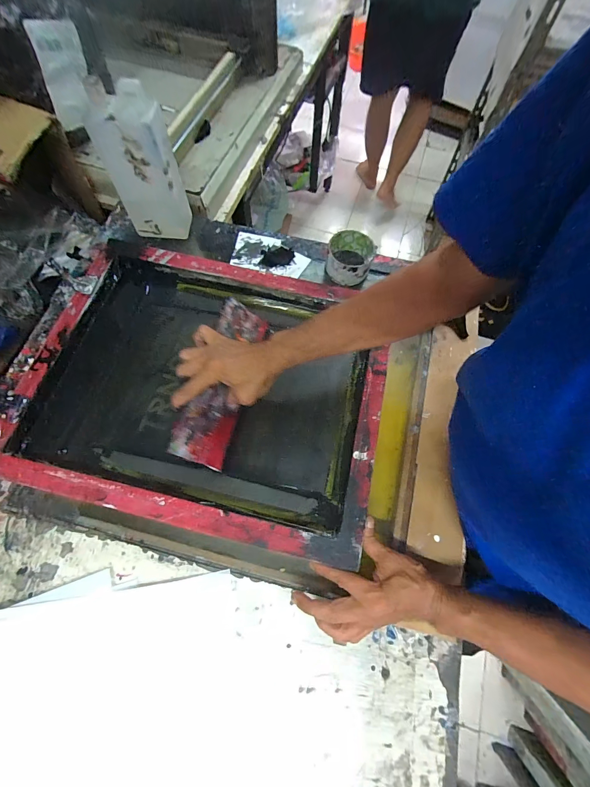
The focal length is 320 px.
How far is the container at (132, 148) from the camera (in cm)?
50.2
